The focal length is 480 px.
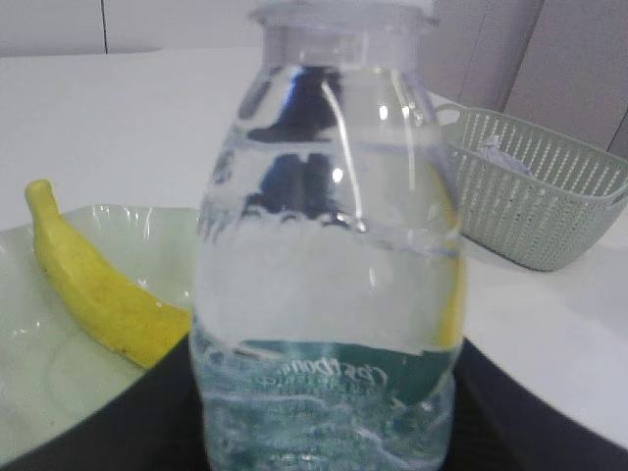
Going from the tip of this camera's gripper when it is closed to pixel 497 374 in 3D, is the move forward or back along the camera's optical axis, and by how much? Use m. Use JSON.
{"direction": "back", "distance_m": 0.032}

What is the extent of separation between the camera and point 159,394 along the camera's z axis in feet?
0.267

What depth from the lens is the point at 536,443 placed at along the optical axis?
0.220 ft

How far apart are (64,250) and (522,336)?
34.8 cm

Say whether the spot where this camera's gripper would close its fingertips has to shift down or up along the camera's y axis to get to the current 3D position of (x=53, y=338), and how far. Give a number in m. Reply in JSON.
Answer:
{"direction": "down", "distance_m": 0.046}

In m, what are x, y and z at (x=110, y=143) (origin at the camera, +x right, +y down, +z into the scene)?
(-0.247, -0.093, 0.589)

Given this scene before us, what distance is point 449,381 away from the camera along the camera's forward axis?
0.091 m

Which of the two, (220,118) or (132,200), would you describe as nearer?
(132,200)

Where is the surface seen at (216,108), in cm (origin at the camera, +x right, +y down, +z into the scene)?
(-15.0, -17.1, 74.2)

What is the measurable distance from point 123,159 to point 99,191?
79 mm

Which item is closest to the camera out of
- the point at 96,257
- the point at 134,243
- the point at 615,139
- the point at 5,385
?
the point at 5,385

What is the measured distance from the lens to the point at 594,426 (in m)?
0.320

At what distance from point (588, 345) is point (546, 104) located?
61.63 inches

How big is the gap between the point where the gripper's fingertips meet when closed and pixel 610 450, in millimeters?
67

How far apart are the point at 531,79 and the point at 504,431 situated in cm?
192.7

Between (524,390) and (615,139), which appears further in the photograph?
(615,139)

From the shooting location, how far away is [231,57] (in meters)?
1.013

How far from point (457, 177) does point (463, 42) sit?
1.233 meters

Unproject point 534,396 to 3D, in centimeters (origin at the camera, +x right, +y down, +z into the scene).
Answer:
(3.7, 3.0, 8.2)

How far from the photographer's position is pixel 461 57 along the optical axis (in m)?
1.587

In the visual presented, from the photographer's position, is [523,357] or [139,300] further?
[523,357]

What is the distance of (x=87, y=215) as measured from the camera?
0.366m

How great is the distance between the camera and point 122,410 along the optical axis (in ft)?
0.251

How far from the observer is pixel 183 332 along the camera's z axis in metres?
0.290

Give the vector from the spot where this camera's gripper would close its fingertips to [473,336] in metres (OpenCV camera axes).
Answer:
(0.122, 0.059, 0.258)

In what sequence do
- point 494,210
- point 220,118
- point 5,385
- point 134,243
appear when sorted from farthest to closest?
1. point 220,118
2. point 494,210
3. point 134,243
4. point 5,385

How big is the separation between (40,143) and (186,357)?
0.564 m
